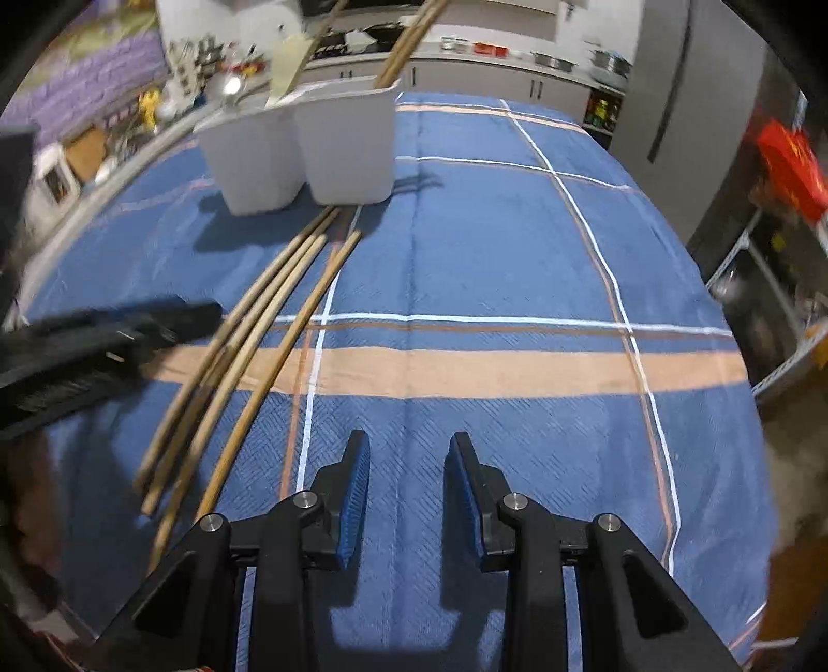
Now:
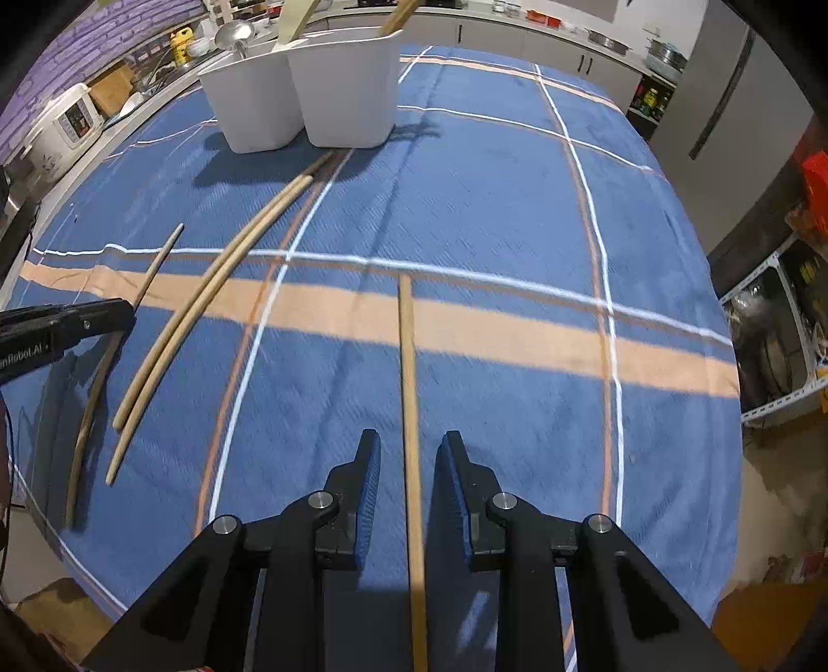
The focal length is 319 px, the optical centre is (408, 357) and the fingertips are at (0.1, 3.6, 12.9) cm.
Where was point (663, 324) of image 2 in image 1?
[674, 333]
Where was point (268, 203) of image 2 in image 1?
[285, 265]
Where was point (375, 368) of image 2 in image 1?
[443, 423]
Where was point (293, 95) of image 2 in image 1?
[296, 151]
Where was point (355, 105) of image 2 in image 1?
[361, 160]
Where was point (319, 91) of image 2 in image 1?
[324, 146]
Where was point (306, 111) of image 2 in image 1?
[310, 168]
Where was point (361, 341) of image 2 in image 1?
[423, 399]
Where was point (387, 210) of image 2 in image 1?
[413, 265]
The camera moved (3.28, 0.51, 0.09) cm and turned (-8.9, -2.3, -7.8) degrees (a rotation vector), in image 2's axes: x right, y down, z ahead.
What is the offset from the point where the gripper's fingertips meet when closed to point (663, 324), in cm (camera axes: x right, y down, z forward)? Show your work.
Same point in image 1: (674, 333)
Lens distortion: too large to triangulate
Depth ≈ 15.1 cm
Right of the camera ≈ 15.9 cm
Down from the camera ≈ -2.1 cm
From the fingertips = (right, down, depth) − fingertips = (15.9, -2.1, 15.1) − (0.1, 3.6, 12.9) = (15.8, -5.7, 2.2) cm
Between the fingers? no
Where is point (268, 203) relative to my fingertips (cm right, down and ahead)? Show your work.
Same point in image 1: (285, 265)
Lens distortion: too large to triangulate
Depth ≈ 18.0 cm
Right of the camera ≈ -9.4 cm
Down from the camera ≈ -10.3 cm
From the fingertips = (right, down, depth) − fingertips = (-9.4, -10.3, 18.0) − (0.1, 3.6, 12.9) = (-9.5, -13.9, 5.1) cm
Between the fingers? no
